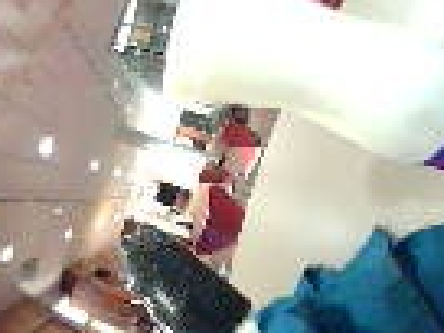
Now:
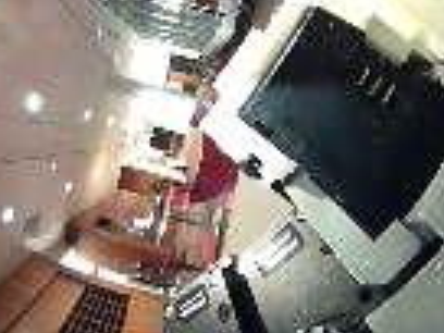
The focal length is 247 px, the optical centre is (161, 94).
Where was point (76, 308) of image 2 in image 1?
out of view
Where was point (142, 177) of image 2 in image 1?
[144, 231]
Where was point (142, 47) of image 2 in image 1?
[154, 101]
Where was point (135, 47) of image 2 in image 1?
[147, 101]
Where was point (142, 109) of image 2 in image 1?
[149, 162]
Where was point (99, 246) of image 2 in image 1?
[95, 298]
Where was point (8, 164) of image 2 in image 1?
[9, 204]
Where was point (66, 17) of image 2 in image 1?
[85, 68]
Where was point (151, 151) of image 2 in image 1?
[157, 206]
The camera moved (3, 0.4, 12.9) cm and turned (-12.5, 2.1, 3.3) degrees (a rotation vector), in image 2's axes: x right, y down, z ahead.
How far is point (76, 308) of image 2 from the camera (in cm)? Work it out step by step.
In image 1: out of view, so can't triangulate
Depth ≈ 302.0 cm
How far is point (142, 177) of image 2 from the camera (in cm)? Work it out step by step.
In image 1: (144, 231)
Lens distortion: too large to triangulate
Depth ≈ 592.7 cm
